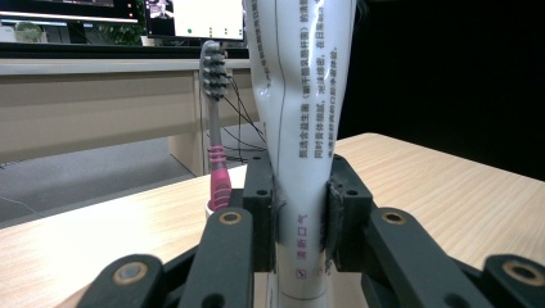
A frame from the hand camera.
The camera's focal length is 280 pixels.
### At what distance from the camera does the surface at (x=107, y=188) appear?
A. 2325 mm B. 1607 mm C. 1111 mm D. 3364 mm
B.

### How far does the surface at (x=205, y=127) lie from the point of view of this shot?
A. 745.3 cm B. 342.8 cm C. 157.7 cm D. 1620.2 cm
C.

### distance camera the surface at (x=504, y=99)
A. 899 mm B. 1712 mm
A.

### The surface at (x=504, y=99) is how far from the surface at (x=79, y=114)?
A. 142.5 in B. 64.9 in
B.

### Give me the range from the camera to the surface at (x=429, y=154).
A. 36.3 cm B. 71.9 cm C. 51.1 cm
C.

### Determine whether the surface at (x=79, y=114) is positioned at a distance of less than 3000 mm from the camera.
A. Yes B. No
A.

